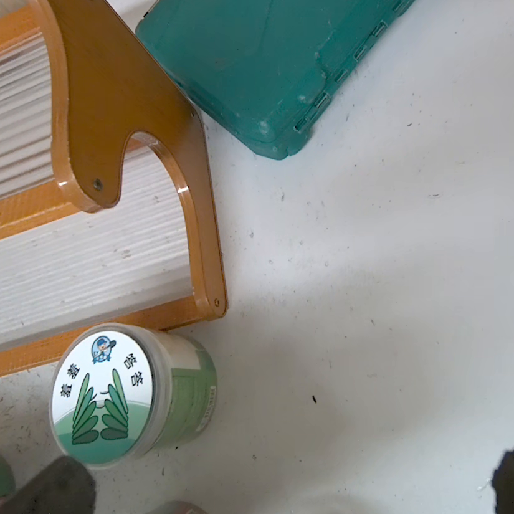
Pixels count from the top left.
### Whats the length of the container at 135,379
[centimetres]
11.2

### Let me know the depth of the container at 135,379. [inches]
10.4

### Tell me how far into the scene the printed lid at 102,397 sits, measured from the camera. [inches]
10.6

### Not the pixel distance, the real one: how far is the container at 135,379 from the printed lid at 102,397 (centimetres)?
2.6

